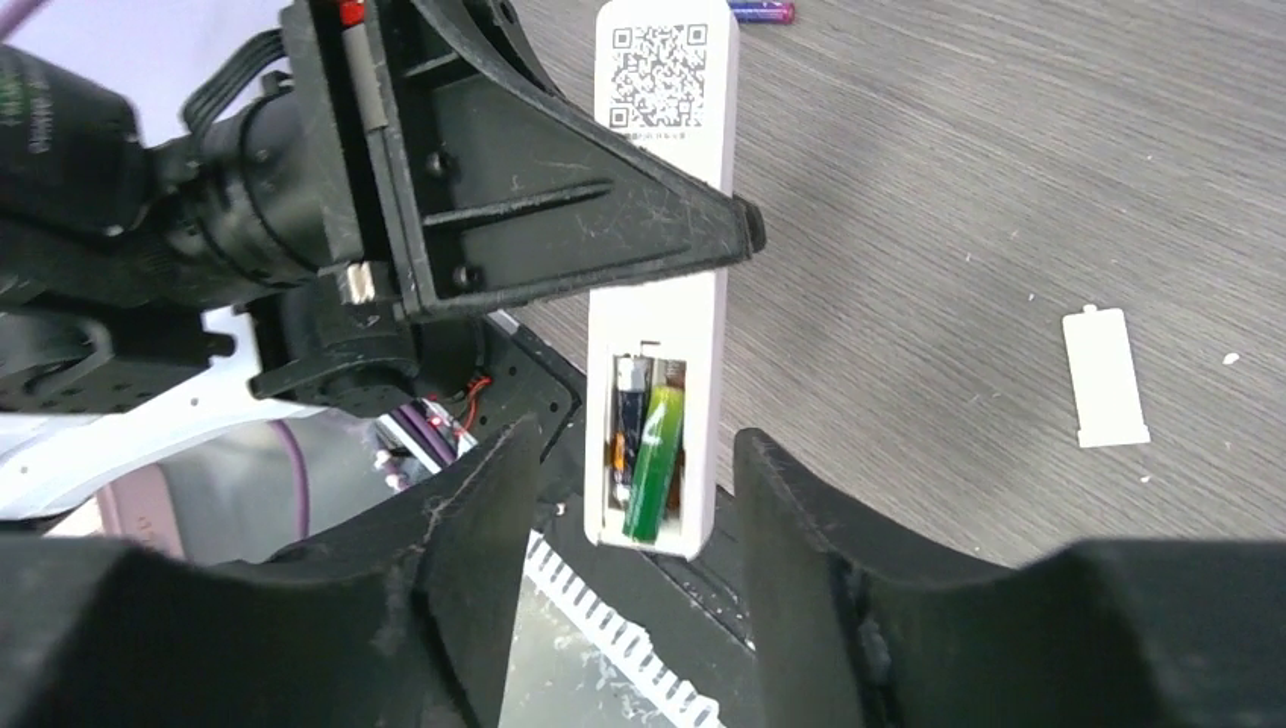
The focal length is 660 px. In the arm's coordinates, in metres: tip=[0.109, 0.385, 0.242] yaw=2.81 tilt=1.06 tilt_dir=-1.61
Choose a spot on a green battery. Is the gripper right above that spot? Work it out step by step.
Green battery: pixel (663, 425)
Spot straight below the gripper: (689, 439)
Gap right in the image ≈ -0.007 m
Gap up in the image ≈ 0.004 m
Image right, in the arm's axes = (cos(yaw), sin(yaw)) = (cos(2.81), sin(2.81)) = (-0.946, 0.326)
Image up, in the arm's axes = (-sin(yaw), cos(yaw)) = (-0.326, -0.946)
Move = gap right · image right + gap up · image up = -0.007 · (-0.946, 0.326) + 0.004 · (-0.326, -0.946) = (0.005, -0.006) m
New position = tip + move = (0.109, 0.385) + (0.005, -0.006) = (0.114, 0.379) m
Length of the move = √(0.005² + (-0.006)²) = 0.008 m
Lined up (within 0.02 m)? 0.008 < 0.02, so yes
